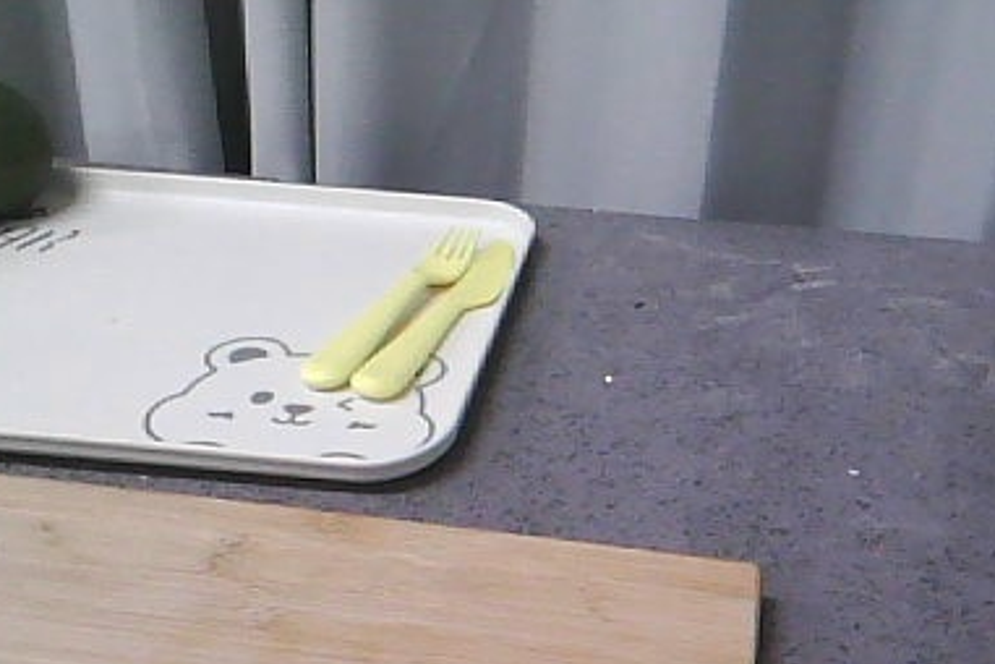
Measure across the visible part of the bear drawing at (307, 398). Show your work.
Actual span ≈ 10.0 cm
Edges: (187, 387), (423, 410)
Span in pixels = √((423 − 187)² + (410 − 387)²) = 237 px
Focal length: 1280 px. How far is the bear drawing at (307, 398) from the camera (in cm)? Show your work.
Depth = focal length × actual span / span in pixels = 1280 × 10.0 / 237 = 54.0 cm
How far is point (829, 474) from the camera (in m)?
0.502
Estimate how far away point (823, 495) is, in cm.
49.0
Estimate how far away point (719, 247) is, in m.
0.683
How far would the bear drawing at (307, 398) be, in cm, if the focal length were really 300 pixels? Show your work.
Depth = focal length × actual span / span in pixels = 300 × 10.0 / 237 = 12.7 cm
